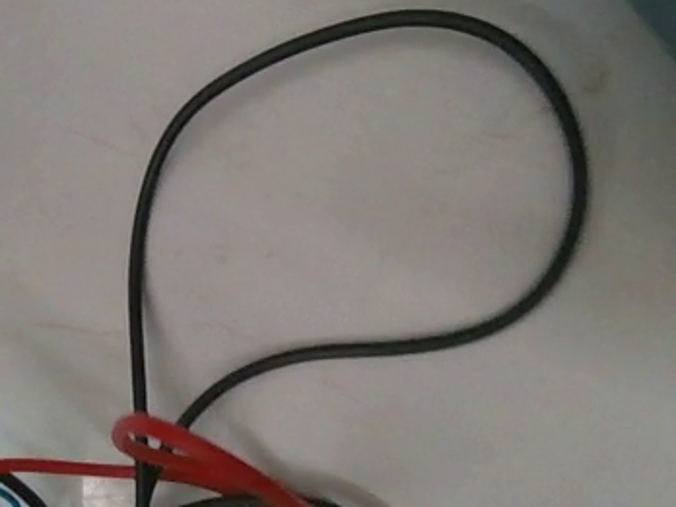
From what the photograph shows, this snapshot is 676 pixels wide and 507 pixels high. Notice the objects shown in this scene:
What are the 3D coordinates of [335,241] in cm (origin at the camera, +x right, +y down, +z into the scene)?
(-0.1, -0.2, 16.7)

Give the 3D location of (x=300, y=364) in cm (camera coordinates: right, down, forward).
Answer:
(-0.9, 2.5, 16.9)

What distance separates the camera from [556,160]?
0.157 metres

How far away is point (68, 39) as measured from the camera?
0.601 ft

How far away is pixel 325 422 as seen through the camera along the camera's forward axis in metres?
0.167

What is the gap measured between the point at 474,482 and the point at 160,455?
6.8 cm

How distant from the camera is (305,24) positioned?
16.9 cm

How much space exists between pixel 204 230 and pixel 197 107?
0.028 metres

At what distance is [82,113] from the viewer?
0.598 ft

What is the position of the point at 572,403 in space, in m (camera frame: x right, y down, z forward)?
(0.046, 0.030, 0.156)

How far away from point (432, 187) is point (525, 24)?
3.6cm

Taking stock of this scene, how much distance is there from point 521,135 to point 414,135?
21 mm

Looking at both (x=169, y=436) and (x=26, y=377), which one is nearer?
(x=169, y=436)

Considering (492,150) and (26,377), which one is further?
(26,377)

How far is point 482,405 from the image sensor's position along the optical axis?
160 mm

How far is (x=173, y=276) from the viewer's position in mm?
176

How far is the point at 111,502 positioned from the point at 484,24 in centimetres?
13.7

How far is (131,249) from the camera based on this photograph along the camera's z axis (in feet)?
0.579

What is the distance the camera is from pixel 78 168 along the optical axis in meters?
0.182

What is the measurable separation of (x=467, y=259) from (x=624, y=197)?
3.1 cm
